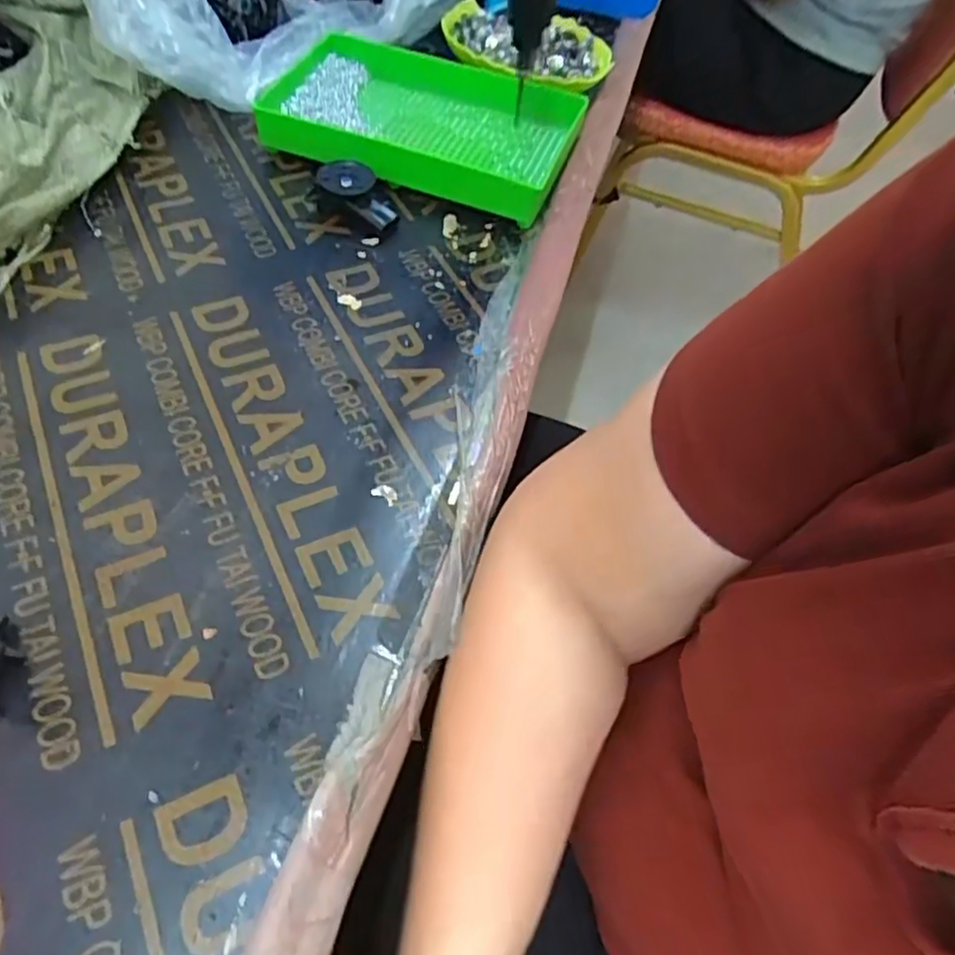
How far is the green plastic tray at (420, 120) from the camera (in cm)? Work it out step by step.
Endpoints: (262, 91), (557, 181)
Actual size ≈ 26.4 cm
Size in the image = √((557 − 262)² + (181 − 91)²) = 308 px
Focal length ≈ 670 px
Depth = focal length × actual size / size in the image = 670 × 26.4 / 308 = 57.4 cm
